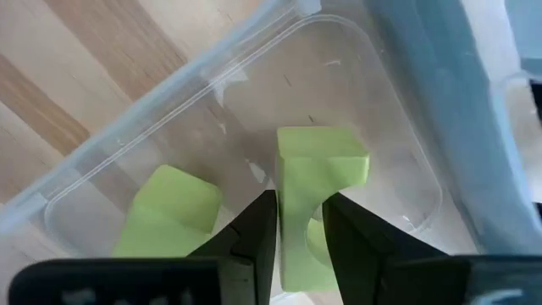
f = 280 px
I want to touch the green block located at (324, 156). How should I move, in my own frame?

0.5 cm to the right; 2.4 cm up; 1.4 cm back

